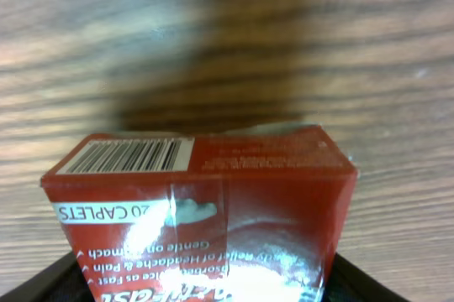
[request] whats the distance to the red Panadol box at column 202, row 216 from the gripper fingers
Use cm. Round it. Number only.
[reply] 4
